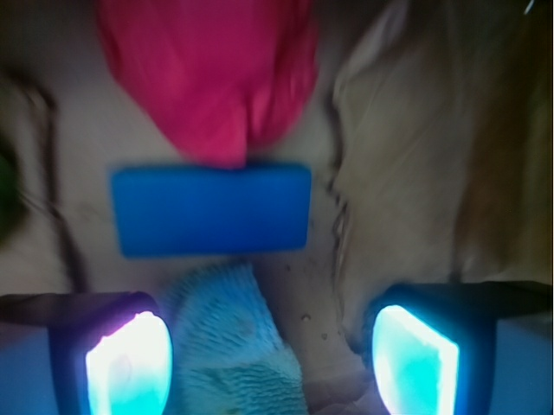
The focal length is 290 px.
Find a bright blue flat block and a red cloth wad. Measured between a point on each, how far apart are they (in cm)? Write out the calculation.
Bright blue flat block: pixel (212, 210), depth ≈ 9.0 cm
Red cloth wad: pixel (212, 73), depth ≈ 6.1 cm
Difference in the image plane ≈ 3.0 cm
Depth difference = 9.0 - 6.1 = 2.9 cm
Straight-line distance = sqrt(difference in the image plane^2 + depth difference^2) = sqrt(3.0^2 + 2.9^2) = 4.2 cm
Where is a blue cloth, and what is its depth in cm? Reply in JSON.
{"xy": [229, 338], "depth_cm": 9.0}
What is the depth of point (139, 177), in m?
0.085
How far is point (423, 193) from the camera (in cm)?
11.5
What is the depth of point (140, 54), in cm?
6.0
